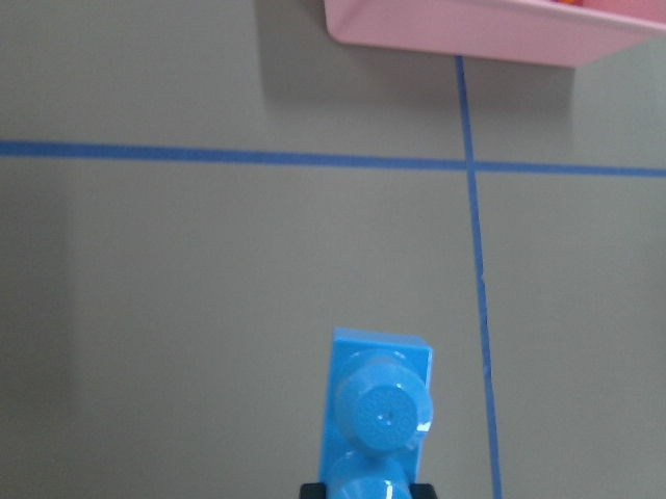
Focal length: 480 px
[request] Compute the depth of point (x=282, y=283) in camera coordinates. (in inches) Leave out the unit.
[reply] 14.5
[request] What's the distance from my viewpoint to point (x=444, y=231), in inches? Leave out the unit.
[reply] 17.1
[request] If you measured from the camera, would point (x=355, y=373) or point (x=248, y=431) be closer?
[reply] point (x=355, y=373)
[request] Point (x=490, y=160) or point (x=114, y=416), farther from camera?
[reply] point (x=490, y=160)
